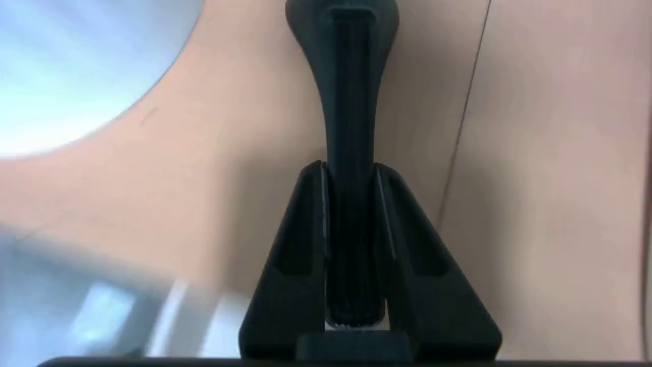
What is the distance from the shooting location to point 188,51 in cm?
17.4

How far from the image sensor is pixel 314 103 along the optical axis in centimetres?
16.2

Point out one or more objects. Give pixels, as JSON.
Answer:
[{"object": "black handle", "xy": [341, 61]}]
